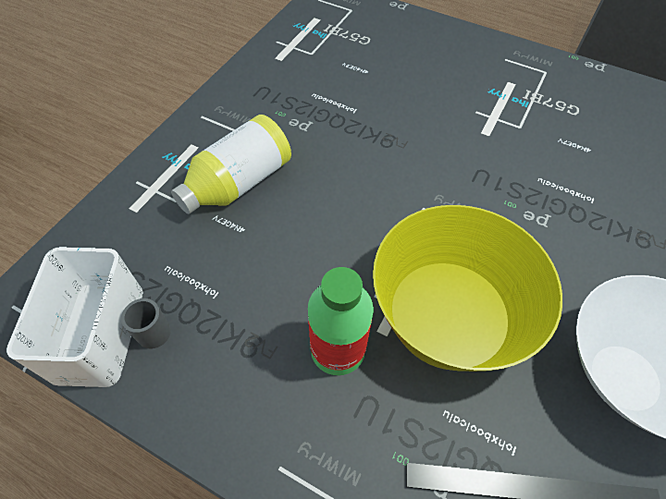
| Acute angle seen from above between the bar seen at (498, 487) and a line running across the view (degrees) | 5 |
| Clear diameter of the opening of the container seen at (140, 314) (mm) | 27 |
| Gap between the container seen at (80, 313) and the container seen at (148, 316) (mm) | 4 |
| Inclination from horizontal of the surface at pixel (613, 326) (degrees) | 54 |
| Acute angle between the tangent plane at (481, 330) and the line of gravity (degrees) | 90 |
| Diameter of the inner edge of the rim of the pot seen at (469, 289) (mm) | 158 |
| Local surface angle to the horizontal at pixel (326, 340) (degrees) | 89 |
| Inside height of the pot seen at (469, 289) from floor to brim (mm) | 68 |
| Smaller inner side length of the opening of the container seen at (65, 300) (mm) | 59 |
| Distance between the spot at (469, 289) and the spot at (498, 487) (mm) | 181 |
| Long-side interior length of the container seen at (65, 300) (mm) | 98 |
